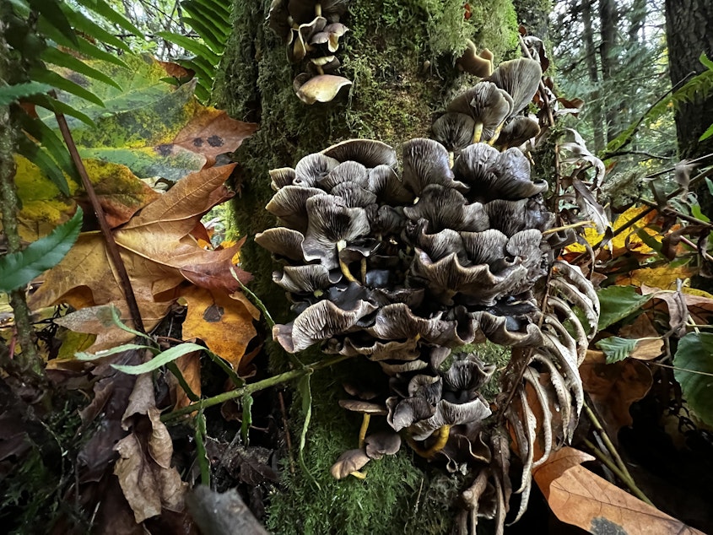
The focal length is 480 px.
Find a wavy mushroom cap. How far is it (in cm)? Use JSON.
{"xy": [447, 211], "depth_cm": 30.4}
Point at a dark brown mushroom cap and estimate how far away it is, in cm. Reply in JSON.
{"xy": [467, 278], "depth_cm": 28.2}
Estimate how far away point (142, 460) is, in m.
0.293
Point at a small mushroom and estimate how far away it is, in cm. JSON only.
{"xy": [319, 88], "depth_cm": 34.8}
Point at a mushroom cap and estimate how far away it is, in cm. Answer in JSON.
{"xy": [363, 153], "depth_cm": 33.0}
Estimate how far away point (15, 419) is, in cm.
29.0
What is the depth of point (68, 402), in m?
0.316
